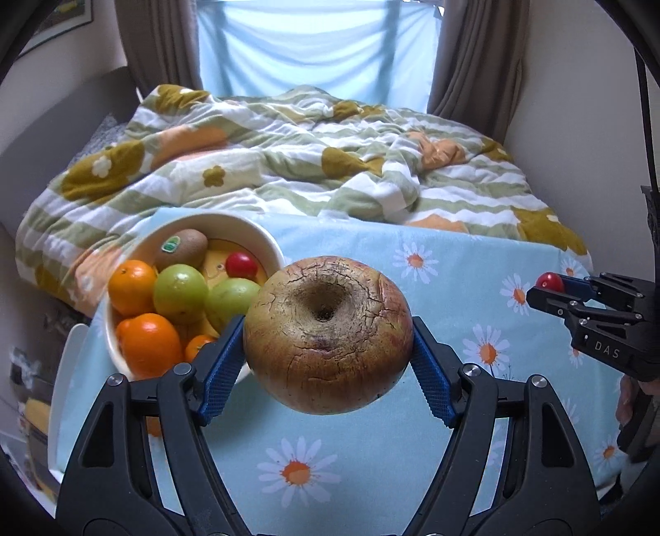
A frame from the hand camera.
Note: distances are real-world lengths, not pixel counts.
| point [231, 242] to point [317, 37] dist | 1.317 m |
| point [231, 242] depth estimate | 0.267 m |
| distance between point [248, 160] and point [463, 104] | 1.124 m |
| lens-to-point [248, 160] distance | 0.633 m |
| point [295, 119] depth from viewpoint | 0.847 m |
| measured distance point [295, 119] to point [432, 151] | 0.499 m |
